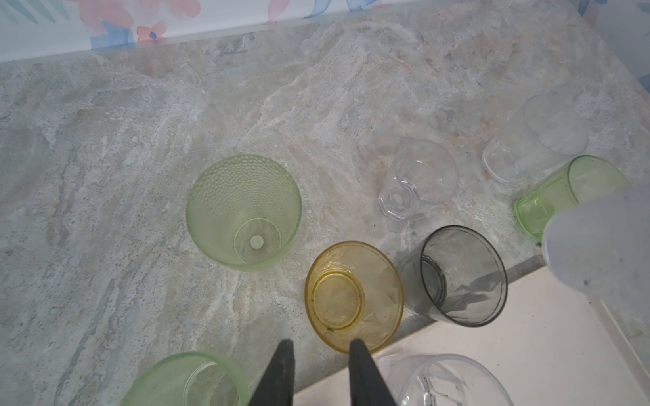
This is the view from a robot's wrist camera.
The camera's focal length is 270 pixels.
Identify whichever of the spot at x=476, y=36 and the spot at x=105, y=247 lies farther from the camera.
spot at x=476, y=36
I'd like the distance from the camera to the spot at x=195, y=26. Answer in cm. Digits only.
37.2
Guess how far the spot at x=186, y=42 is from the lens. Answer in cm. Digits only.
35.3
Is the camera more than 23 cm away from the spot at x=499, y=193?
Yes
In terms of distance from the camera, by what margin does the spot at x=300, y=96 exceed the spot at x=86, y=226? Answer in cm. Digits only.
8.9
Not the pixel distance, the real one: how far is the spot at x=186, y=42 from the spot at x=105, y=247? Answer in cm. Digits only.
26.0
